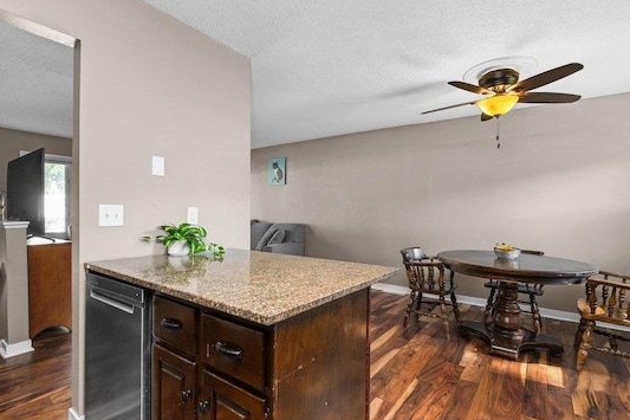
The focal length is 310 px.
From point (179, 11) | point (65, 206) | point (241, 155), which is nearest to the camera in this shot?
point (179, 11)

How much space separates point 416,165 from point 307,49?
258 centimetres

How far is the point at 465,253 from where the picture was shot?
3.06 meters

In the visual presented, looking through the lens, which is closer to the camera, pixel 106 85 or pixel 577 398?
pixel 106 85

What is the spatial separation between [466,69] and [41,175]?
3.64 metres

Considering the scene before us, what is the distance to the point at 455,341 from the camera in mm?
2909

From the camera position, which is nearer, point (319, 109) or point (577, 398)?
point (577, 398)

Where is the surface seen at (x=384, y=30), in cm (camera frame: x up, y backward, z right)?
(120, -212, 47)

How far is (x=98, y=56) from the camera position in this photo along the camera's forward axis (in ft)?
5.32

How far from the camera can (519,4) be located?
1824mm

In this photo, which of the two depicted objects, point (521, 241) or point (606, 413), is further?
point (521, 241)

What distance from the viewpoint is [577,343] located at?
8.81 ft

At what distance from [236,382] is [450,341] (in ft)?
8.28

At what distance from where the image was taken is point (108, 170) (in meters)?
1.66

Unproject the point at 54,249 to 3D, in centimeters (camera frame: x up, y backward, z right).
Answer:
(-36, -283, -239)

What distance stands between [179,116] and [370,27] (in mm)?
1378

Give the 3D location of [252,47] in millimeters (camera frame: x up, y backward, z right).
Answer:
(1187, -2298, -461)

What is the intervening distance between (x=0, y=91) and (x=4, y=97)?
0.19 m

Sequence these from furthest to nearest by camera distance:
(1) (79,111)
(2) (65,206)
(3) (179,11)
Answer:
(2) (65,206)
(3) (179,11)
(1) (79,111)

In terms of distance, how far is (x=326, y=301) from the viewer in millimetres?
1019

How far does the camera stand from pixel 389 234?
182 inches

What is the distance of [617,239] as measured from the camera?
325cm

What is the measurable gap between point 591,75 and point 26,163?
5.06m
